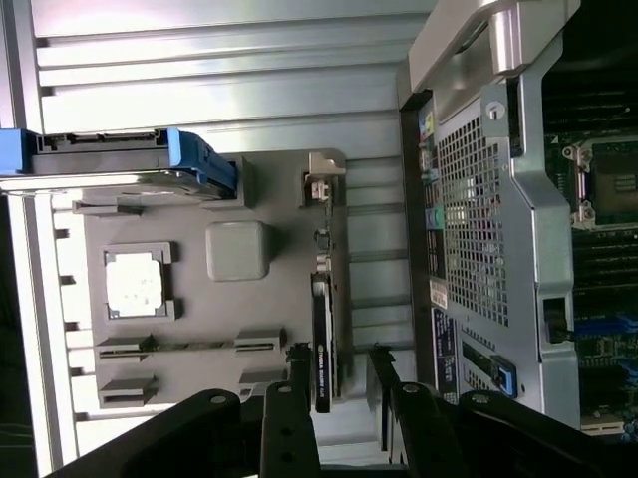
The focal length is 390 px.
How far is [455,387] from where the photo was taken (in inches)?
12.51

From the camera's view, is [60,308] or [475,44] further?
[60,308]

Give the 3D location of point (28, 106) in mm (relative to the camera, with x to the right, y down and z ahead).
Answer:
(-243, -116, 326)

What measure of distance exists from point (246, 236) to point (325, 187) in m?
0.08

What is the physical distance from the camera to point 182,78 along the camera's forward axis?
1.073 feet

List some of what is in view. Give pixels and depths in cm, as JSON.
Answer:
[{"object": "grey holder tray", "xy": [270, 200], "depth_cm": 32.6}, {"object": "gpu", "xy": [321, 334], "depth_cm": 25.5}, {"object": "open computer case", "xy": [478, 200], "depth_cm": 22.1}, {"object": "hard drive", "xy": [110, 163], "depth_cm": 17.4}, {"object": "green ram stick", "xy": [189, 347], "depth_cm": 31.4}, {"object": "processor chip", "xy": [135, 284], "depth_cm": 30.9}]

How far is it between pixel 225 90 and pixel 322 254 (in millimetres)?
172

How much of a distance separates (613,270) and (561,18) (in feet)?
0.78

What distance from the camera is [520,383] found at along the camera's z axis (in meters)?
0.19

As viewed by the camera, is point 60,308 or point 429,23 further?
point 60,308

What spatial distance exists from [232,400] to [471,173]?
0.19 metres

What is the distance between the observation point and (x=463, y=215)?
244 mm

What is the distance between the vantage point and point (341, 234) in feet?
1.08

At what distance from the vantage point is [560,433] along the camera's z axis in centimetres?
8.5

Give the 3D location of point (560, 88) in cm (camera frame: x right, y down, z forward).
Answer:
(19.5, -12.5, 31.1)

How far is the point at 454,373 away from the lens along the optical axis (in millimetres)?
317

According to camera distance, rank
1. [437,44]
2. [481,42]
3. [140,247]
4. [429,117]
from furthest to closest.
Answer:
[140,247], [429,117], [481,42], [437,44]

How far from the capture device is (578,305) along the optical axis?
320 millimetres
